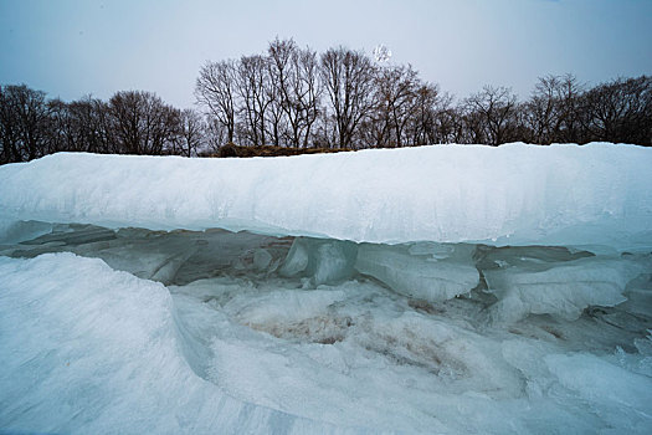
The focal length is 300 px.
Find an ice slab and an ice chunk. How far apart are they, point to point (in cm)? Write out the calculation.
Ice slab: at (420, 270), depth ~ 199.2 cm
Ice chunk: at (560, 287), depth ~ 173.4 cm
Offset across the image ~ 73.0 cm
Depth offset = 199.2 - 173.4 = 25.8 cm
Straight-line distance = sqrt(offset across the image**2 + depth offset**2) = sqrt(73.0**2 + 25.8**2) = 77.4 cm
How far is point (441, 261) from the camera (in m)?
2.083
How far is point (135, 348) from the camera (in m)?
1.085
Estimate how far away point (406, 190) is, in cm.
151.9
